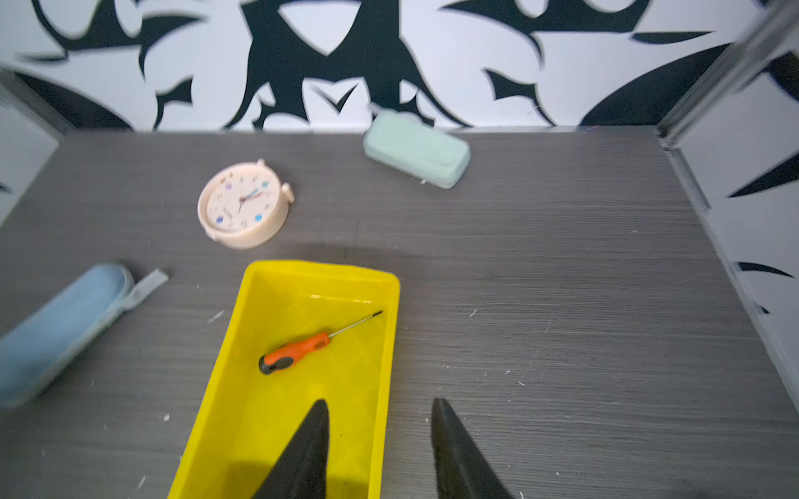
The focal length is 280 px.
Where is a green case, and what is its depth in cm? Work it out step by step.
Pixel: (417, 149)
Endpoints: (370, 125), (465, 171)
Span in the image = sqrt((465 - 370)^2 + (171 - 125)^2) = 106 px
Real span: about 17.3 cm
Distance from the camera = focal length * real span / span in the image = 280 * 17.3 / 106 = 45.7 cm
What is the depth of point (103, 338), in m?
0.376
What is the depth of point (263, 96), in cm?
50.1
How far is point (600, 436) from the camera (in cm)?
29.1
